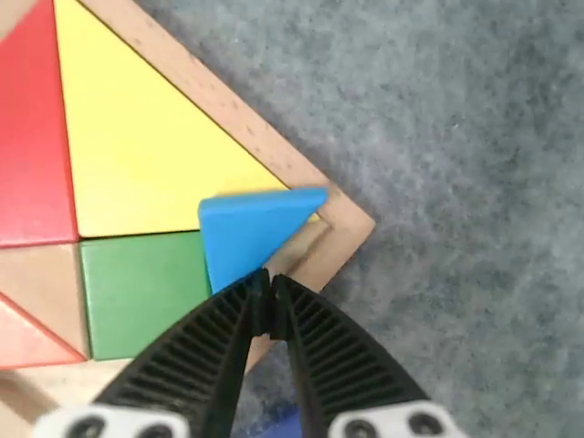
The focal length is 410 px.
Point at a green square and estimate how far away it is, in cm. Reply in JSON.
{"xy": [144, 280], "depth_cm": 12.1}
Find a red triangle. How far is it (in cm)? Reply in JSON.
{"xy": [29, 344], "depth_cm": 12.1}
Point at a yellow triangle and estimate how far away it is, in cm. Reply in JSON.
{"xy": [149, 155], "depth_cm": 11.8}
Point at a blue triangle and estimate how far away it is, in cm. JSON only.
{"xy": [244, 227], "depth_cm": 11.2}
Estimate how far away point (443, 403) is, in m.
0.141
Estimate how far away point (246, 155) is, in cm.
12.0
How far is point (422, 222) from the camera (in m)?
0.135
